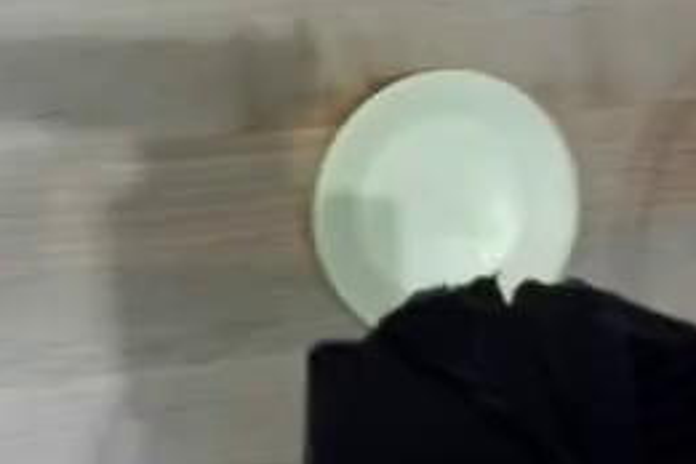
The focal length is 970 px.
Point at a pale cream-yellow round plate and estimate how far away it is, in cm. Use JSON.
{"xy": [444, 209], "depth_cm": 41.0}
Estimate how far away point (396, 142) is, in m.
0.401
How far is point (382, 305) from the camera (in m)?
0.408
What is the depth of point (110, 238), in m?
0.384
